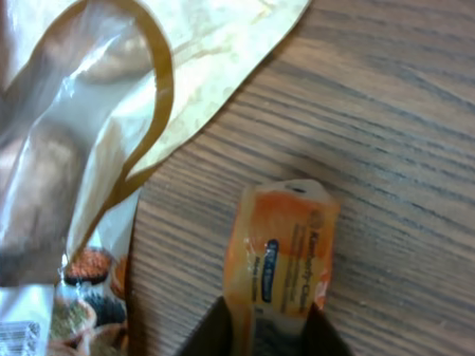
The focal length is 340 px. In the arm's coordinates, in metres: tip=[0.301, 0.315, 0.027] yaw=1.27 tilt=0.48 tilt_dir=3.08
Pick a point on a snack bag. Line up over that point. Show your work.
Snack bag: at (278, 257)
Where the gripper would land: (269, 314)
Gap right in the picture ≈ 0.004 m
Gap up in the picture ≈ 0.019 m
Picture right, in the arm's axes = (cos(yaw), sin(yaw)) = (cos(1.27), sin(1.27)) = (0.296, 0.955)
Picture up, in the arm's axes = (-sin(yaw), cos(yaw)) = (-0.955, 0.296)
Move = gap right · picture right + gap up · picture up = 0.004 · (0.296, 0.955) + 0.019 · (-0.955, 0.296) = (-0.017, 0.009) m
Goal = tip + move = (0.301, 0.315) + (-0.017, 0.009) = (0.284, 0.324) m
Distance to move = √((-0.017)² + 0.009²) = 0.019 m
Lined up before the move (within 0.02 m)? 0.019 < 0.02, so yes
